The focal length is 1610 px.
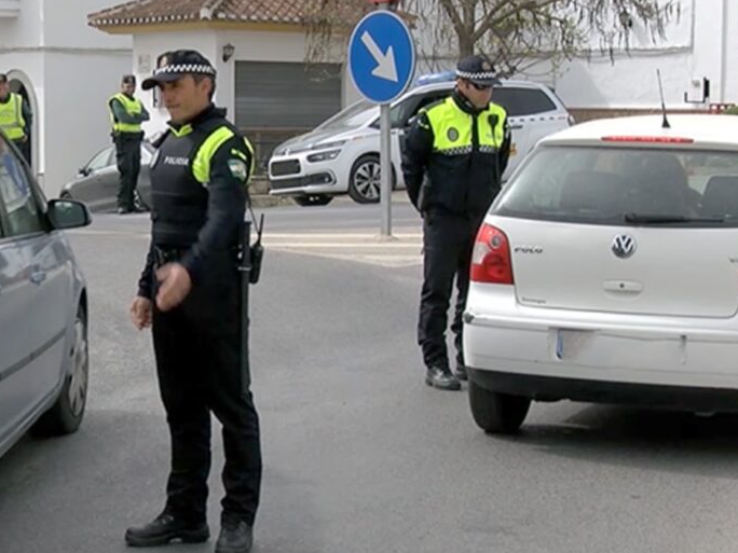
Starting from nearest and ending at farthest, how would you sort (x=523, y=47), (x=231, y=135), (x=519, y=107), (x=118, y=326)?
(x=231, y=135) < (x=118, y=326) < (x=519, y=107) < (x=523, y=47)

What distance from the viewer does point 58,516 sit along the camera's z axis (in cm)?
669

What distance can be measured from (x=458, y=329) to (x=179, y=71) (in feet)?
13.7

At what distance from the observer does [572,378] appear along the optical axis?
7653 millimetres

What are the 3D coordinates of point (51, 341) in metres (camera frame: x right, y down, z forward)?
(-1.47, 0.30, 7.45)

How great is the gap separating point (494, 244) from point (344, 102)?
28.5 meters

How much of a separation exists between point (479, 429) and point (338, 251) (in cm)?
648

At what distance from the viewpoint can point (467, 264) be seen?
9.43m

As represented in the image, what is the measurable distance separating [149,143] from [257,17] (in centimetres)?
971

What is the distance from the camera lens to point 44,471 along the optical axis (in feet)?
24.6

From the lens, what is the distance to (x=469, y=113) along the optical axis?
920 cm

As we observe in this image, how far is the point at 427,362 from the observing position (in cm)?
952

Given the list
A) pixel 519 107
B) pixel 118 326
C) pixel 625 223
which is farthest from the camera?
pixel 519 107

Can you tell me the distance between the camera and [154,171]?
238 inches

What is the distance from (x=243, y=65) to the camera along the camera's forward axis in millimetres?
34111

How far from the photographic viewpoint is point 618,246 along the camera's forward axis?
24.9ft

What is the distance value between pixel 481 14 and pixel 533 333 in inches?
1026

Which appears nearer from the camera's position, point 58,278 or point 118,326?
point 58,278

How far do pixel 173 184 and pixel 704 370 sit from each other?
9.21 feet

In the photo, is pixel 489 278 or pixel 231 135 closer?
pixel 231 135

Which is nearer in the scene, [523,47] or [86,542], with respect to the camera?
[86,542]

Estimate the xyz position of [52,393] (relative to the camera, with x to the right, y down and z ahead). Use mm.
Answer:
(-1489, 553, 7589)

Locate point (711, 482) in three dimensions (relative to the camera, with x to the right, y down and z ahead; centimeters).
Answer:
(155, 94, 728)
